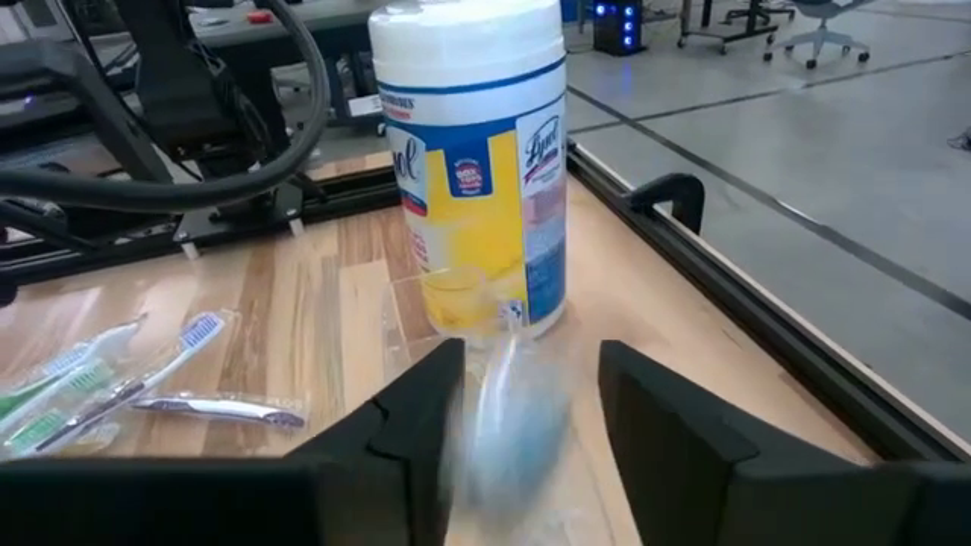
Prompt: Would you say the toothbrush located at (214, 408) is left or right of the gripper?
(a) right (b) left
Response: b

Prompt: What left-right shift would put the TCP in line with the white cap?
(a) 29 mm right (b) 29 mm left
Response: b

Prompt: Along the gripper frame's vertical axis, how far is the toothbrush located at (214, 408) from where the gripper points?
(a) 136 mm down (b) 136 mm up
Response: a

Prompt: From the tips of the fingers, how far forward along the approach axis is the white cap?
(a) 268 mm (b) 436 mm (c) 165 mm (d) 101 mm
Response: c

